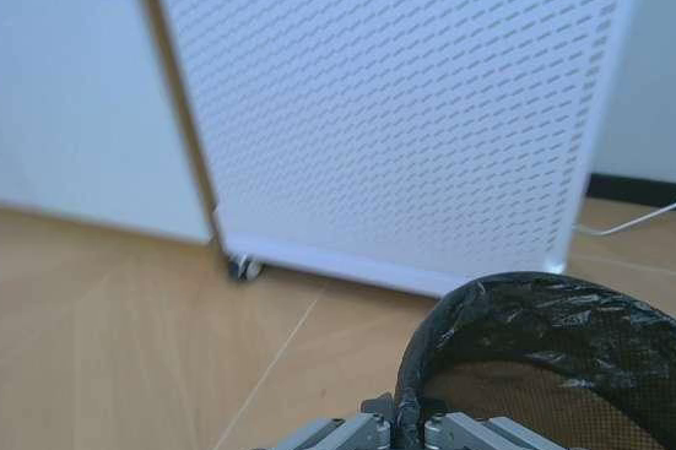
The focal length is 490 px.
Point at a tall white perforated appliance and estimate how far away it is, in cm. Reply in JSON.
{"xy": [398, 142], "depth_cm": 60.3}
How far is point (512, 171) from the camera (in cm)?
57.7
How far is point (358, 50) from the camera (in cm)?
54.7
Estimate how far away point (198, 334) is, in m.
0.771
